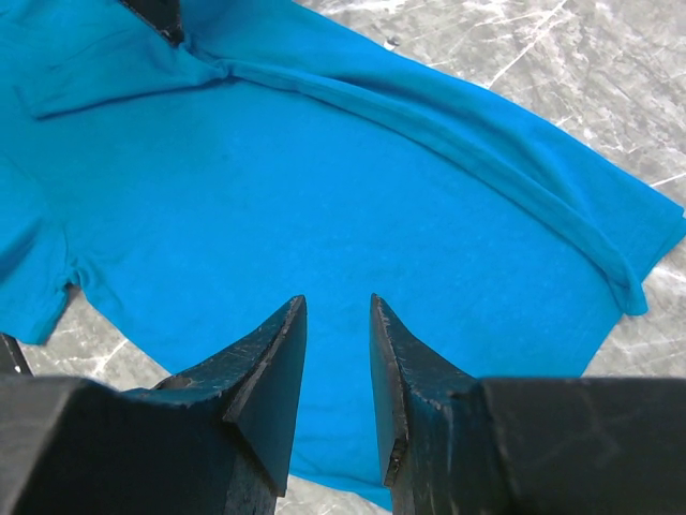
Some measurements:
the surface at column 340, row 387 compared to the surface at column 45, row 175, nearer: the surface at column 340, row 387
Euclidean distance the surface at column 45, row 175 to the surface at column 340, row 387: 32.8 centimeters
depth at the surface at column 386, row 82: 34.9 centimeters
more remote of the surface at column 341, row 317 and the surface at column 102, row 29: the surface at column 102, row 29
measured depth of the surface at column 73, row 77: 39.2 centimeters
depth of the surface at column 291, row 157: 35.9 centimeters
